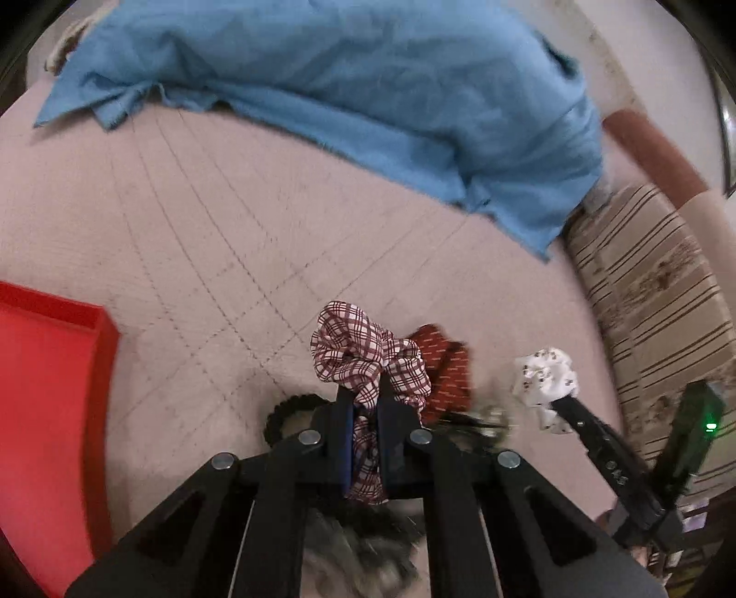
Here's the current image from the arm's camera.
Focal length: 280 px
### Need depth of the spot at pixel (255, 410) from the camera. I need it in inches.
6.1 in.

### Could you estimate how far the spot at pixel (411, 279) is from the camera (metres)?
The depth is 0.266 m.

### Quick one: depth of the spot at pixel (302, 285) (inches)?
Roughly 8.3 in from the viewpoint.

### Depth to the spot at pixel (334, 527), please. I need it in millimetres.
It's about 102 mm away.

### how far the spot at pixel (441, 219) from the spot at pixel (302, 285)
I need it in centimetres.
Close to 22.3 cm.

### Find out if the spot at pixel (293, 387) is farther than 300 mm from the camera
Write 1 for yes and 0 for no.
0

